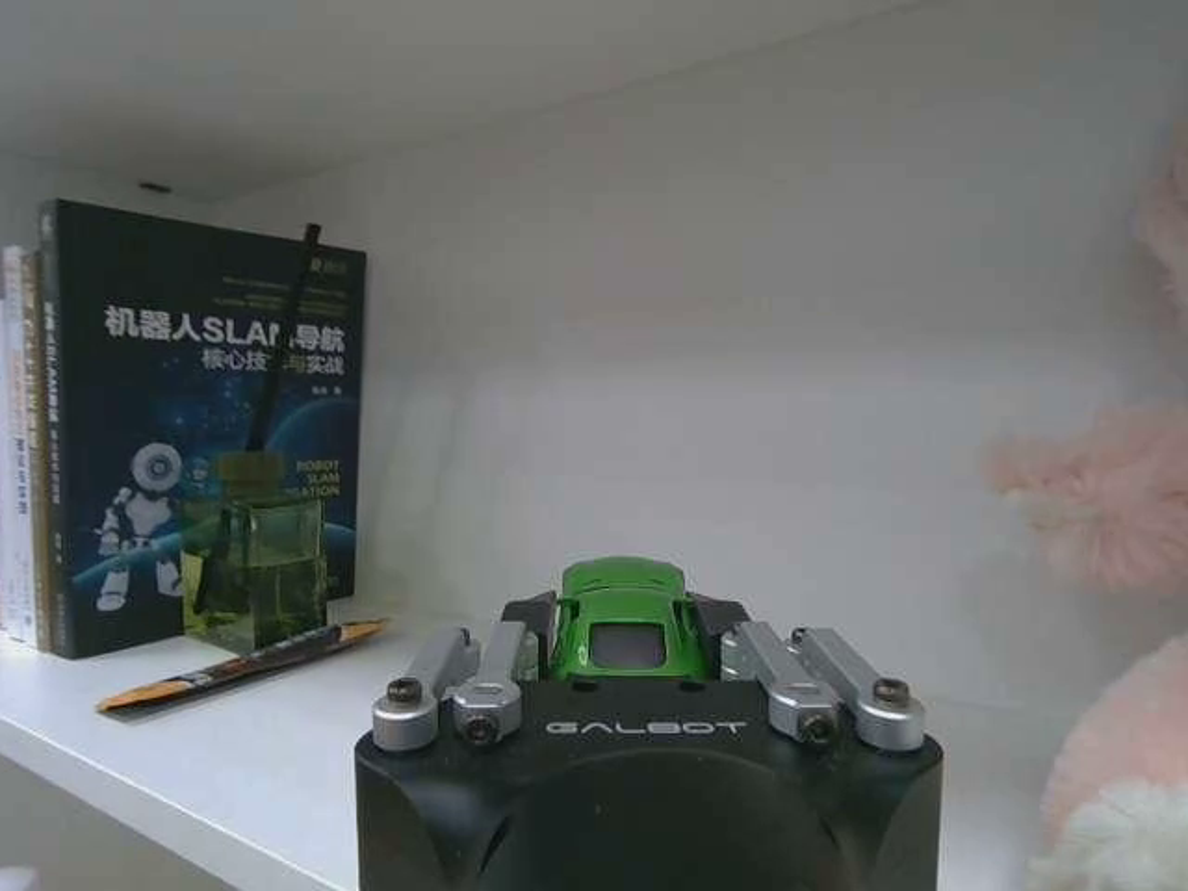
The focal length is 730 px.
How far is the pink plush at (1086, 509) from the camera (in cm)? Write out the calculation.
True span ~ 4.5 cm
Opposite edges: (1086, 433), (1086, 580)
Apparent span = 580 - 433 = 147 px
Depth = focal length * true span / apparent span = 730 * 4.5 / 147 = 22.3 cm
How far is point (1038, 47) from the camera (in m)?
0.301
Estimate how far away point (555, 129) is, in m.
0.433
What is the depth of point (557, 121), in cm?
43.2
